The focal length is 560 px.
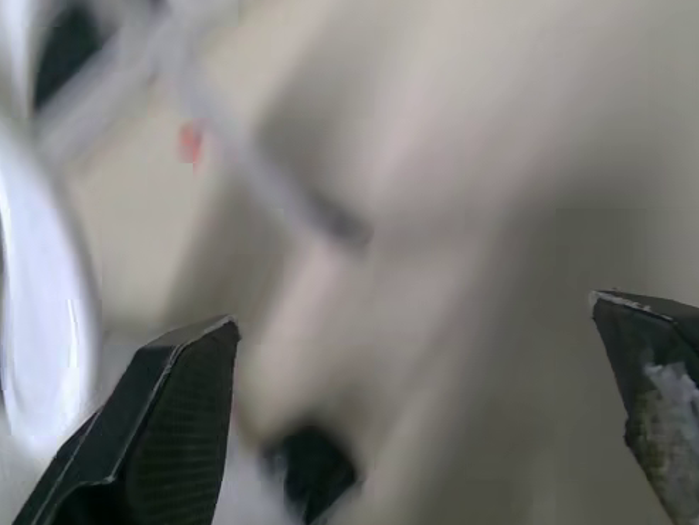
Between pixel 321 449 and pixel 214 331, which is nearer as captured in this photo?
pixel 214 331

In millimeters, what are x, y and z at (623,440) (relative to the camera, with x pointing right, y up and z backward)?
(54, -36, -106)

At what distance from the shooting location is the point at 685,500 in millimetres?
70

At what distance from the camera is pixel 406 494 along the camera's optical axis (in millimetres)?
125

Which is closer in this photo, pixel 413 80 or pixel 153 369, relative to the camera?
pixel 153 369

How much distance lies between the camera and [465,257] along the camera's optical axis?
144 millimetres

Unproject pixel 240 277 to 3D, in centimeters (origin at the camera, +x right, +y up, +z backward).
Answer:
(-3.3, -0.5, -16.9)

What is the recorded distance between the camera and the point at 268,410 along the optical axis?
0.147 m

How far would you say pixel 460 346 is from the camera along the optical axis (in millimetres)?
135

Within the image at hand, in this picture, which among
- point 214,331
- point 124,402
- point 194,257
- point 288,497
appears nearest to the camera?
point 124,402

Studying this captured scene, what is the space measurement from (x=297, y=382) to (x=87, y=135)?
0.463 ft

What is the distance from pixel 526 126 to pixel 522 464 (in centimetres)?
9.0

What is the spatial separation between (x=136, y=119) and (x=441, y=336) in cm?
15.0

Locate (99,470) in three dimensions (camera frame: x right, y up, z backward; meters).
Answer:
(-0.027, -0.023, -0.061)

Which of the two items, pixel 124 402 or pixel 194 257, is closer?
pixel 124 402

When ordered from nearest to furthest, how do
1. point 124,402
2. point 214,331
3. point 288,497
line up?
point 124,402, point 214,331, point 288,497

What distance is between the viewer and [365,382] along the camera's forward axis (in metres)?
0.141

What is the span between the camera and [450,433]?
0.127 metres

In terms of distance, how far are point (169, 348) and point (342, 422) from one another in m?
0.069

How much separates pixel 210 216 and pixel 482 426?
0.359ft

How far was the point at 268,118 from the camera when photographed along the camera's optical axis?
192mm

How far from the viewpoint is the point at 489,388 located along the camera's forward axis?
12.7 centimetres
